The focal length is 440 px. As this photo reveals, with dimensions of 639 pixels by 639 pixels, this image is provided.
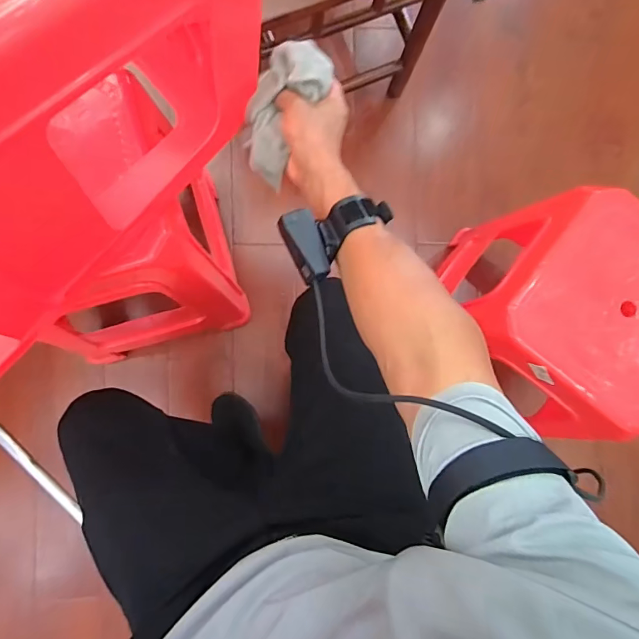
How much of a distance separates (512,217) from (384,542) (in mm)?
606

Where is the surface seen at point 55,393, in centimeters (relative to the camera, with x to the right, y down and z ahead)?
(-61.0, 17.3, 98.7)

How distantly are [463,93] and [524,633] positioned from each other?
1.265 metres

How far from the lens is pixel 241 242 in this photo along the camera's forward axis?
1.045 meters

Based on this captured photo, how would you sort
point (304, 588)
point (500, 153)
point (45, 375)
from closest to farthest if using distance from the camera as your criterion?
point (304, 588) → point (45, 375) → point (500, 153)

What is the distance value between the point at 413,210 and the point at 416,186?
0.174ft

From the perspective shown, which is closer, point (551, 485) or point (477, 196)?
point (551, 485)

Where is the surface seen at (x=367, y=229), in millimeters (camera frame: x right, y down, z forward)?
(42, -81, 404)

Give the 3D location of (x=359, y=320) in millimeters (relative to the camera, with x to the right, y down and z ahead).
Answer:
(36, 2, 403)

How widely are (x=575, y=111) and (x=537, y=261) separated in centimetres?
66.6

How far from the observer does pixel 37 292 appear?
40.7cm

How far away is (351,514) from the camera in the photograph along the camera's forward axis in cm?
54.2

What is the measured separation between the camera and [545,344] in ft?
2.008

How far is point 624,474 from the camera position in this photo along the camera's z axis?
1033mm

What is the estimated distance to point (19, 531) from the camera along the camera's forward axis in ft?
3.135

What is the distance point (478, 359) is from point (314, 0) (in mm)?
639

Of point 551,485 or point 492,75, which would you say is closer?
point 551,485

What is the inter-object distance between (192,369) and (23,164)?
2.527ft

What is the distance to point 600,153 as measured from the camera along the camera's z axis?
1108 millimetres

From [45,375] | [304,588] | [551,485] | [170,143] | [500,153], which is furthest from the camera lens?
[500,153]

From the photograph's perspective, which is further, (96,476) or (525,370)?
(525,370)

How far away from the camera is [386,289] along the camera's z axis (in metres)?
0.373

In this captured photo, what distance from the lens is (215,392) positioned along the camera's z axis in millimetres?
1024
